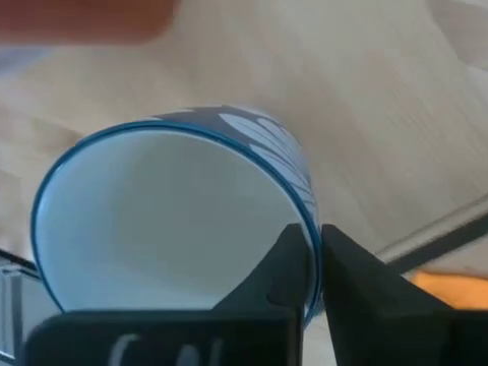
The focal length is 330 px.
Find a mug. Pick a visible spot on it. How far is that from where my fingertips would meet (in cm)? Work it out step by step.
Where the fingertips would meet: pixel (318, 239), depth ≈ 10.9 cm
Mug: pixel (172, 196), depth ≈ 11.2 cm
Forward = object depth - fingertip depth = 11.2 - 10.9 = 0.3 cm
Right of the fingertips ≈ -4.9 cm
Down from the fingertips ≈ -1.4 cm
Total distance = sqrt(forward^2 + right^2 + down^2) = sqrt(0.3^2 + (-4.9)^2 + (-1.4)^2) = 5.1 cm
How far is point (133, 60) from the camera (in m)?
0.371
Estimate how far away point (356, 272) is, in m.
0.072
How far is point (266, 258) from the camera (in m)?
0.076
